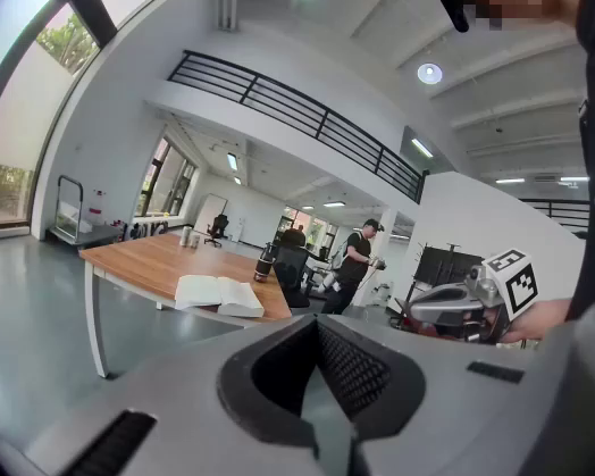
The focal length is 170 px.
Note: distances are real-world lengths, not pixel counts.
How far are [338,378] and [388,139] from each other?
4.724 m

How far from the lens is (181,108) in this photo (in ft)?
7.077

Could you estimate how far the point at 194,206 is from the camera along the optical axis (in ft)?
21.152

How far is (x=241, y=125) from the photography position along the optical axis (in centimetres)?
246.1

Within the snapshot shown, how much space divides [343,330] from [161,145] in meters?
5.472

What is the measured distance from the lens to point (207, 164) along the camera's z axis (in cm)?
624.4

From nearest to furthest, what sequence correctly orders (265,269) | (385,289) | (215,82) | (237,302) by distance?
1. (237,302)
2. (265,269)
3. (215,82)
4. (385,289)

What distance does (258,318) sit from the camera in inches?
26.06

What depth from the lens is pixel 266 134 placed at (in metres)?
2.583

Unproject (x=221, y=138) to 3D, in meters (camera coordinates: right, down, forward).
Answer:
(-1.820, -2.332, 3.544)

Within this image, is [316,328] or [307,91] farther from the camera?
[307,91]

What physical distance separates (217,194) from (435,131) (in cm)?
755.9

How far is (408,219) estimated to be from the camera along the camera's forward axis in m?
3.748

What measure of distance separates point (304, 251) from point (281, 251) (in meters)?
0.341

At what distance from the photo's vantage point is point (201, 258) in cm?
110.3

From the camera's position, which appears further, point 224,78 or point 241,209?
point 241,209

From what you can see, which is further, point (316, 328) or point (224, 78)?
point (224, 78)

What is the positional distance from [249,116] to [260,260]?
2.650 meters

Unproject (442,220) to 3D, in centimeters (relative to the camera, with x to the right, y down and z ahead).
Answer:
(310.0, -34.1, 295.3)

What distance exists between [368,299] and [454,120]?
505.0cm

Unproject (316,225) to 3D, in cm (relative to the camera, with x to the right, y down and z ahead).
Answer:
(62.7, -41.8, 570.5)

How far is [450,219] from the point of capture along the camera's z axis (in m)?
2.781

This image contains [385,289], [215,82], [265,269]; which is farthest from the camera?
[385,289]
